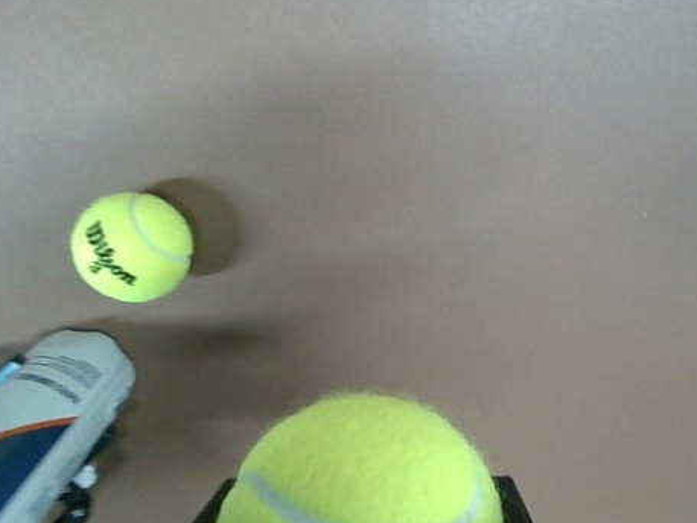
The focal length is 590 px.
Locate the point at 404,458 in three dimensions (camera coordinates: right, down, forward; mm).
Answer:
(12, 41, 121)

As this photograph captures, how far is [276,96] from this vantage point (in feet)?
1.209

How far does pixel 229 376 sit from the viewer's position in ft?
1.466

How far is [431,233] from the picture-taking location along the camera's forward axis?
1.272 ft

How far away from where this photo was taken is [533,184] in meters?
0.368

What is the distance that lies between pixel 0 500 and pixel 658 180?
418 mm

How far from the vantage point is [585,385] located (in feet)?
1.363

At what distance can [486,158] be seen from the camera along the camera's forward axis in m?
0.366

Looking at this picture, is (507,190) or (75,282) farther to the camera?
(75,282)

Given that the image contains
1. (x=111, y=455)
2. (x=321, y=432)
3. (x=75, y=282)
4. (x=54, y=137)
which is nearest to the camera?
(x=321, y=432)

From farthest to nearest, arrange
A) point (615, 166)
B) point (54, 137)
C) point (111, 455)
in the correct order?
point (111, 455) → point (54, 137) → point (615, 166)

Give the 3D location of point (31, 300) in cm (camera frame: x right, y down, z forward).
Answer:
(-22.5, 2.8, 44.1)

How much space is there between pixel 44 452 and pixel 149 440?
0.423ft

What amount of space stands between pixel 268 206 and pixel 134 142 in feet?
0.301

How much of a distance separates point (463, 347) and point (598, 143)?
0.165 m

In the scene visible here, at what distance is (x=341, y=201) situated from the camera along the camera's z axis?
38.7 centimetres

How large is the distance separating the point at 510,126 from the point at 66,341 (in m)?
0.334

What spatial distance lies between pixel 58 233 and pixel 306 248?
6.66 inches

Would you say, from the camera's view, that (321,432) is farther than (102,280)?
No

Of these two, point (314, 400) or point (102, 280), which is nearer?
point (102, 280)

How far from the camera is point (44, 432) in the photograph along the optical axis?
0.359 meters

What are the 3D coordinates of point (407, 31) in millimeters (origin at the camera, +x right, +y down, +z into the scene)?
(35, -134, 345)

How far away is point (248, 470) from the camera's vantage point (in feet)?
0.438
